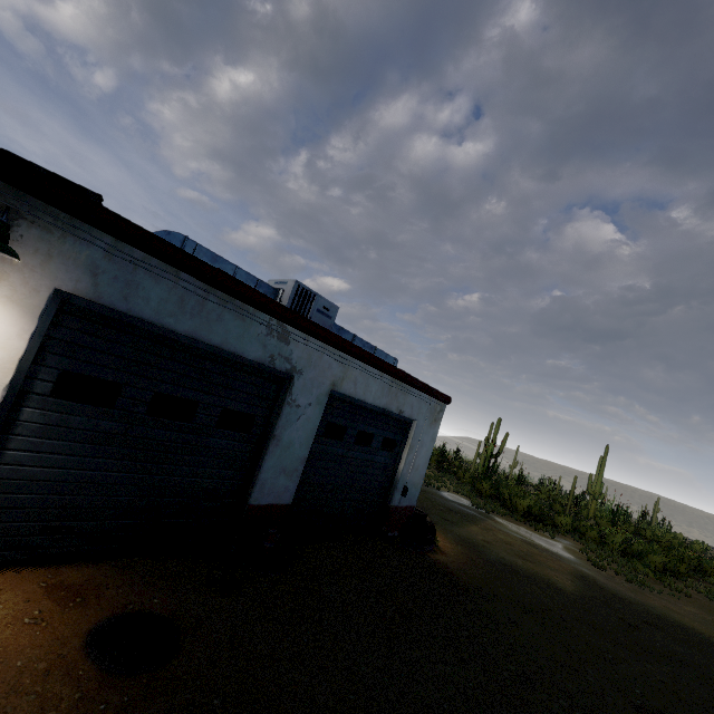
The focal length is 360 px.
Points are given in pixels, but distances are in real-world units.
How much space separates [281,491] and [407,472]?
4368mm

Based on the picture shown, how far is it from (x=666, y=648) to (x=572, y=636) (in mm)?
3865

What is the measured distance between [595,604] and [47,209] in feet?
52.3

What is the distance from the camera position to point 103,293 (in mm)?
4273

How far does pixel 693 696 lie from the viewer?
7.17m

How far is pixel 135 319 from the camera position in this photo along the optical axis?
4664mm

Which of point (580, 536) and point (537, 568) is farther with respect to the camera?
point (580, 536)

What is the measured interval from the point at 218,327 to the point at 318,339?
1959mm

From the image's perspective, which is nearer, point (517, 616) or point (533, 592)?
point (517, 616)

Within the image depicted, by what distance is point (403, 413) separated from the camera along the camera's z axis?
30.8ft

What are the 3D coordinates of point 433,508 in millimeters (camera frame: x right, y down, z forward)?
(3743, 7404, 17484)

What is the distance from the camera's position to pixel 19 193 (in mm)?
3635

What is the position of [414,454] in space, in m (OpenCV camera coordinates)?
(1.63, 2.77, 10.12)

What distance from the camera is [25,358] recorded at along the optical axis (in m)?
3.95

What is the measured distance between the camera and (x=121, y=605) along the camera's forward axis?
4.21m

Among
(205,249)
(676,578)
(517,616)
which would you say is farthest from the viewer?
(676,578)

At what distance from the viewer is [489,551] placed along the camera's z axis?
1296 centimetres

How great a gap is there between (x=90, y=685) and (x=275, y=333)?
455 cm

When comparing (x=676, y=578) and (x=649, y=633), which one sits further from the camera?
(x=676, y=578)

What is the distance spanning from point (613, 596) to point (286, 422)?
1430 centimetres

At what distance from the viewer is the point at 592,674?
661 centimetres

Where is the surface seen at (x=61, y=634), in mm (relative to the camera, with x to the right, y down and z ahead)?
(-2956, 2777, 3576)

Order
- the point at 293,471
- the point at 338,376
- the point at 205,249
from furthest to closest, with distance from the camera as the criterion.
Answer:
the point at 338,376 > the point at 293,471 > the point at 205,249
